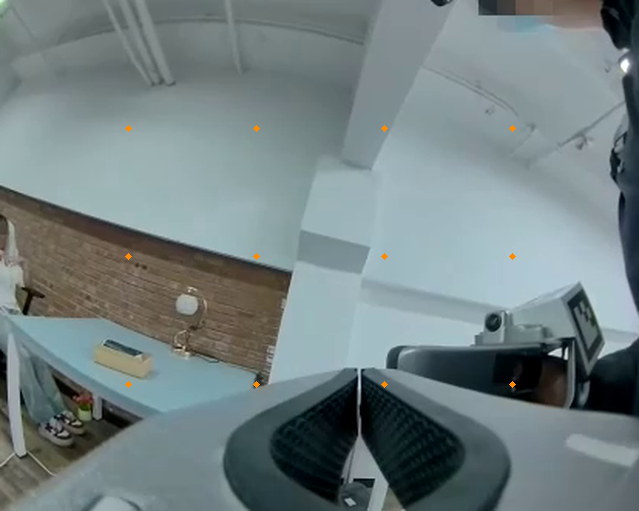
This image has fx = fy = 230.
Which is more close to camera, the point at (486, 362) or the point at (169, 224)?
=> The point at (486, 362) is nearer.
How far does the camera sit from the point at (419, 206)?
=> About 5.5 ft from the camera.
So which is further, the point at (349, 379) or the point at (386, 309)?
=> The point at (386, 309), by depth.
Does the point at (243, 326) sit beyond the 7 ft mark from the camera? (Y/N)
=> N
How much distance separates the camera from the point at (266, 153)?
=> 5.6 ft from the camera.
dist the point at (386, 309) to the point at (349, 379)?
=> My estimate is 5.2 ft.
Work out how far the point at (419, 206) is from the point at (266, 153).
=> About 4.1 ft apart.
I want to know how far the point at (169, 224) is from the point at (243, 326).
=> Estimated: 2.9 ft.
